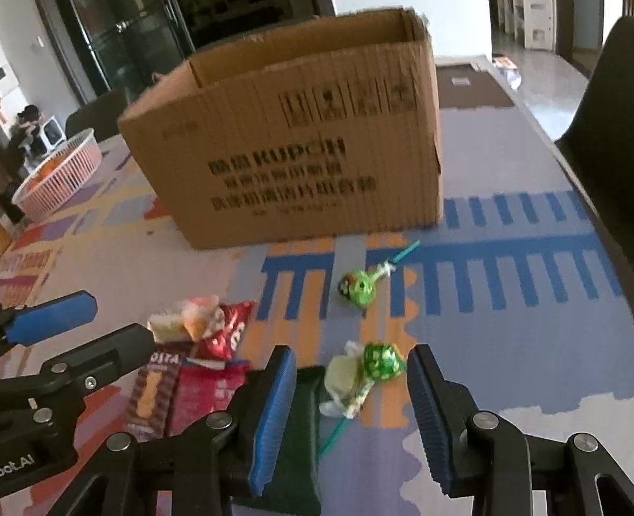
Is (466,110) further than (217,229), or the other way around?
(466,110)

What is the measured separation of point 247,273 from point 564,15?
358.4cm

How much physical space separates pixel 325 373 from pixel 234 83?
0.601 feet

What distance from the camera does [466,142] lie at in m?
0.337

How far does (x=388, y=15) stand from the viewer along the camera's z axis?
25.7 cm

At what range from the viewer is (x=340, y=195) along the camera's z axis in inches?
9.94

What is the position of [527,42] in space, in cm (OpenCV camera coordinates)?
(192.5, -207.0, 239.5)

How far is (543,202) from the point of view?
0.826 feet

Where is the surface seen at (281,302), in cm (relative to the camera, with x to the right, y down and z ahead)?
(-2.7, 3.3, 26.0)

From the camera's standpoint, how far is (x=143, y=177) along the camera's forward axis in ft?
1.656

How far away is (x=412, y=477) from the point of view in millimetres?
154

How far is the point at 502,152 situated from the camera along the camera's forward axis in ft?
1.020

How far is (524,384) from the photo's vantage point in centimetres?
16.7

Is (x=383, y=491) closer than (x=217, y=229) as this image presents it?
Yes

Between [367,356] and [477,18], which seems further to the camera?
[477,18]

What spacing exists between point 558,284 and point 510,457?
7.59 inches

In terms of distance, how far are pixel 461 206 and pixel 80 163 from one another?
2.334 feet

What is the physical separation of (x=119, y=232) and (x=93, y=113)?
2.321 feet

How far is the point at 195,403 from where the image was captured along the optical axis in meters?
0.201

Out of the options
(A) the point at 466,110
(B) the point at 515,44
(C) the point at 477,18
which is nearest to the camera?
(A) the point at 466,110

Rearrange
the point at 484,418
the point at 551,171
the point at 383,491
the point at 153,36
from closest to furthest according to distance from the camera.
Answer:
the point at 484,418 < the point at 383,491 < the point at 551,171 < the point at 153,36

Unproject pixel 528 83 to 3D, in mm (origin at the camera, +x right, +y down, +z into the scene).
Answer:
(1484, -1267, 1939)

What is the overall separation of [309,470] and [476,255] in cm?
18.5
